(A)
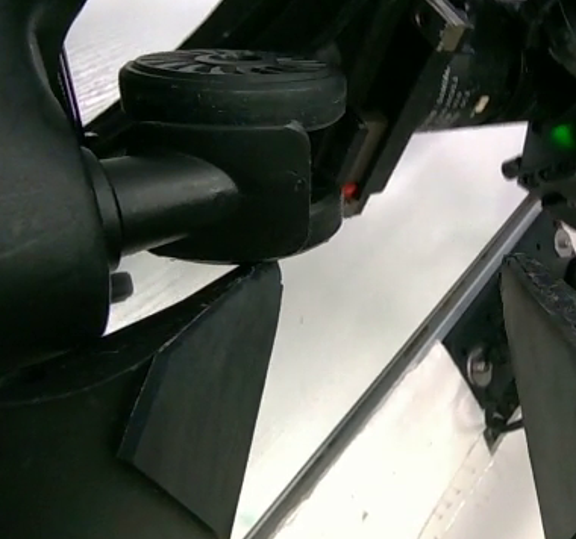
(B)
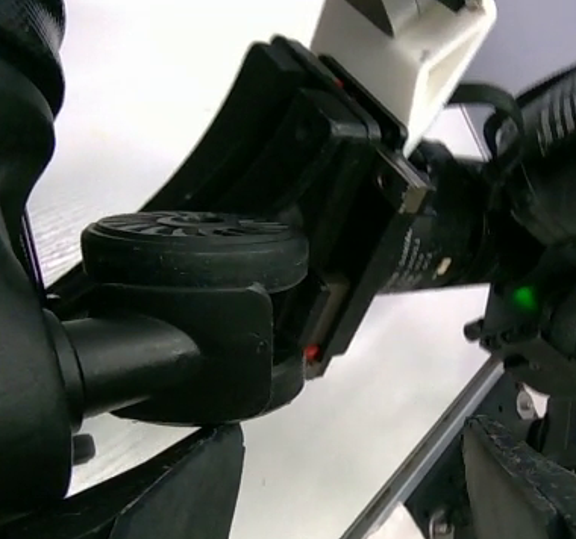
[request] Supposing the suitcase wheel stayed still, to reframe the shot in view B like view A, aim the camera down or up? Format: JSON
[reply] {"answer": "down"}
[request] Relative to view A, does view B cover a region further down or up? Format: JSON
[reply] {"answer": "up"}
